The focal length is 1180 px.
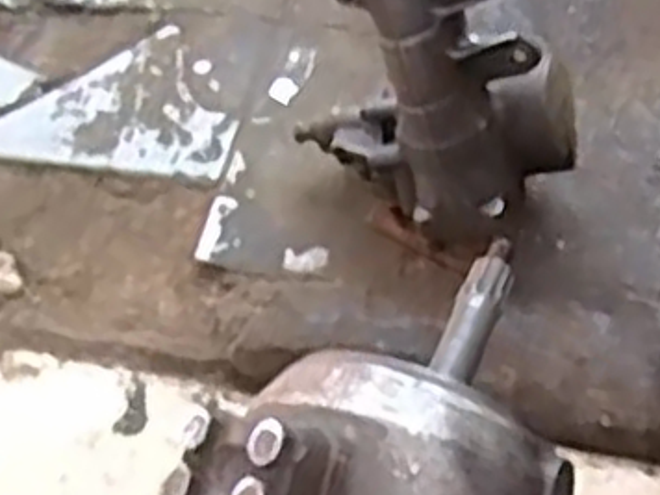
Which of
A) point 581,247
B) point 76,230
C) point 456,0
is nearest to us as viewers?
point 456,0

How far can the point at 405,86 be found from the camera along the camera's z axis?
865 millimetres

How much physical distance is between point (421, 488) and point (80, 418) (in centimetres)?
51.3

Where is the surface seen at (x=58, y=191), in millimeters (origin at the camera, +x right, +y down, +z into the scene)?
(-239, -50, 1082)

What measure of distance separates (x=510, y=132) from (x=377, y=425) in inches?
16.39

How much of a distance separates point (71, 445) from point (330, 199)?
286 mm

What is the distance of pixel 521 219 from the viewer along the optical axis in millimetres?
974

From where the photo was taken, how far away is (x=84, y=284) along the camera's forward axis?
3.445ft

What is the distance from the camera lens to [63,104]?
3.667 ft

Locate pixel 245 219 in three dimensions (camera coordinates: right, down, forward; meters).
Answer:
(-0.071, -0.024, 1.028)

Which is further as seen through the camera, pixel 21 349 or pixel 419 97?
pixel 21 349

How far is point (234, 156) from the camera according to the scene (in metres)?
1.063

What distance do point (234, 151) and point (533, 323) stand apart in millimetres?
317

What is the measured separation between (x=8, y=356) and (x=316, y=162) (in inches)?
11.76

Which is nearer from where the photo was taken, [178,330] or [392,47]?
[392,47]

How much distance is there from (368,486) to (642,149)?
567 mm

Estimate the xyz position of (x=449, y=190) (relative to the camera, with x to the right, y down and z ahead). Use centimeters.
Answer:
(9.1, -4.4, 89.8)

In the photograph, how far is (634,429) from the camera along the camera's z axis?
34.82 inches

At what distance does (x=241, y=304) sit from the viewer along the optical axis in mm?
992

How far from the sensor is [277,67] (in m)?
1.100

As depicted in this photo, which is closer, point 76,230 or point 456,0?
point 456,0

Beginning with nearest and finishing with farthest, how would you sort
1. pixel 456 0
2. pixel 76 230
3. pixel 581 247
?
pixel 456 0 → pixel 581 247 → pixel 76 230

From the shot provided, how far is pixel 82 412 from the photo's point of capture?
982 mm
